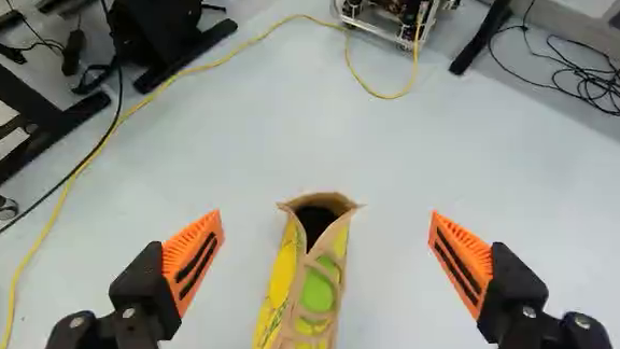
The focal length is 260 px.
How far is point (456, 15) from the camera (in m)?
1.38
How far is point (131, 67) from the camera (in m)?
1.27
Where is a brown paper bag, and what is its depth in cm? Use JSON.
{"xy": [293, 343], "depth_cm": 50.8}
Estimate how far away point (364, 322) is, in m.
0.76
